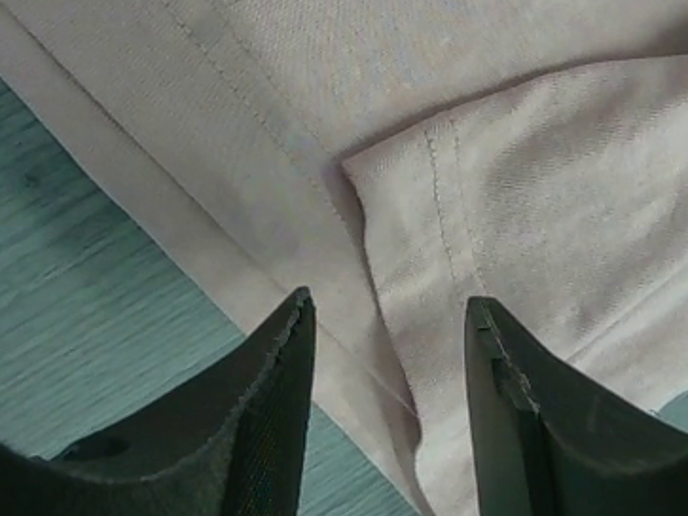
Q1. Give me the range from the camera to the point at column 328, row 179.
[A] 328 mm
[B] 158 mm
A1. B

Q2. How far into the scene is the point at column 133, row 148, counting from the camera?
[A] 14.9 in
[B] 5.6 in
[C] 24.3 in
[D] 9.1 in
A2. B

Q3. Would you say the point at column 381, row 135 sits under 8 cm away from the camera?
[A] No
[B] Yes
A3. A

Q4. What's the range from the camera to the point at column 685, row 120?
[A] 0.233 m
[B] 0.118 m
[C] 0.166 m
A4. C

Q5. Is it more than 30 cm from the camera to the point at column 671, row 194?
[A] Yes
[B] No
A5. B

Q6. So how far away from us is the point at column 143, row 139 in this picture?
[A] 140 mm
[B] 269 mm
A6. A

